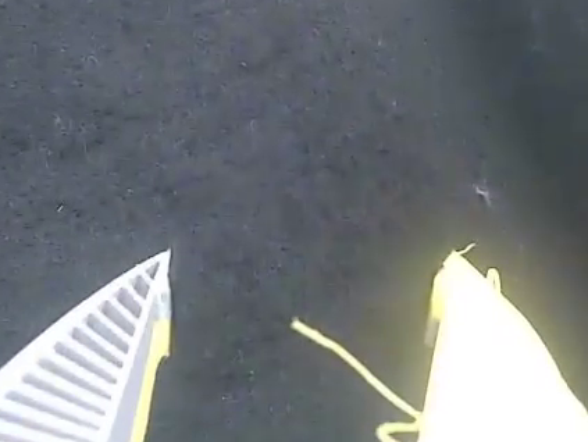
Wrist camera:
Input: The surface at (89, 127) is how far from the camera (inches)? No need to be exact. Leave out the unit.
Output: 9
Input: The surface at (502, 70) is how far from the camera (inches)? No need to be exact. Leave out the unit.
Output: 13
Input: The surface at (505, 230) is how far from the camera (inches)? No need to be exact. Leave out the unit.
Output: 12
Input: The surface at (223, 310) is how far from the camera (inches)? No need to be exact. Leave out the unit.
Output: 9
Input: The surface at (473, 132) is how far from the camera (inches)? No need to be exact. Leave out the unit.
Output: 12
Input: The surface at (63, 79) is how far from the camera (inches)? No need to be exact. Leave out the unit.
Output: 9
